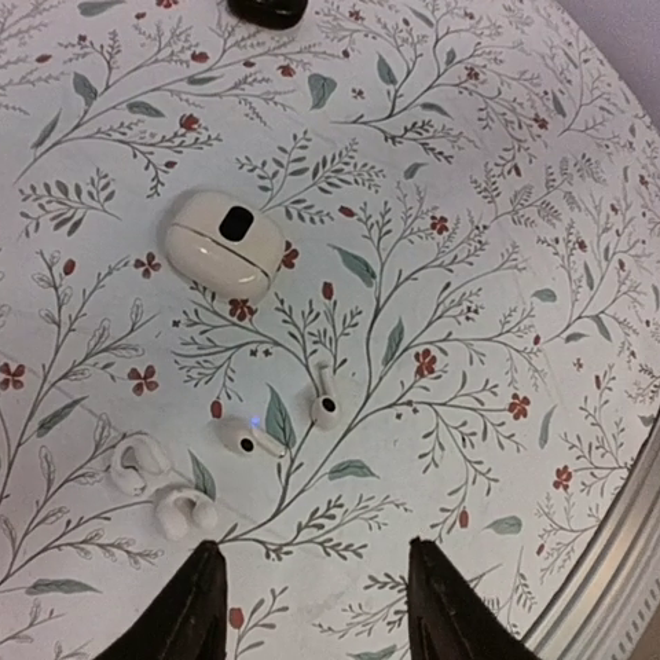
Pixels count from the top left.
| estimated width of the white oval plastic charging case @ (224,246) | 5.4 cm |
